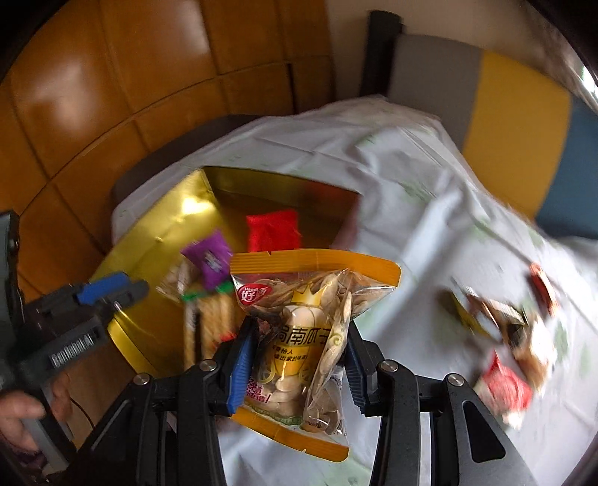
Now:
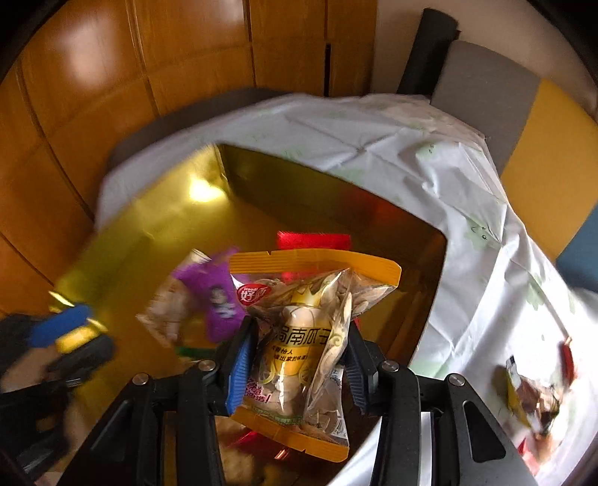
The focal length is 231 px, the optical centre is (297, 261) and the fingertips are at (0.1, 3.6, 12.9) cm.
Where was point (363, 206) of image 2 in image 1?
[314, 192]
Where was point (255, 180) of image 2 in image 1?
[233, 190]
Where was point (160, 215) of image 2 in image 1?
[164, 225]
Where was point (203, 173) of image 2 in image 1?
[193, 192]
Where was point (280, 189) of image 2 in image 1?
[250, 192]
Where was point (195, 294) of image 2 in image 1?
[194, 262]
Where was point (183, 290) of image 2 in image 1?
[186, 261]
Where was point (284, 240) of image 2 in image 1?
[254, 222]
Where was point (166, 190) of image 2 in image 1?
[166, 208]
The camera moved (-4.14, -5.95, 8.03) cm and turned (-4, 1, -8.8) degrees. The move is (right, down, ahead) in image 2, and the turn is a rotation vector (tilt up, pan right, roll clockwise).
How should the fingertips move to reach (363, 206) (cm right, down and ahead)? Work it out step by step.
Same point in image 1: (314, 192)
Lens distortion: too large to triangulate
Estimated depth ≈ 19.5 cm
Right of the camera ≈ 5.9 cm
Down from the camera ≈ -4.9 cm
Offset = (right, down, depth) - fingertips = (5.9, -4.9, 19.5) - (0.1, 3.6, 12.9) = (5.8, -8.5, 6.6) cm
Between the fingers? no
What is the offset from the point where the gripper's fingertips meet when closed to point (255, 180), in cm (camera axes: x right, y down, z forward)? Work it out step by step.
Same point in image 1: (233, 190)
Lens distortion: too large to triangulate
Estimated depth ≈ 25.8 cm
Right of the camera ≈ -5.0 cm
Down from the camera ≈ -9.6 cm
Offset = (right, down, depth) - fingertips = (-5.0, -9.6, 25.8) - (0.1, 3.6, 12.9) = (-5.1, -13.2, 12.9) cm
Between the fingers? no
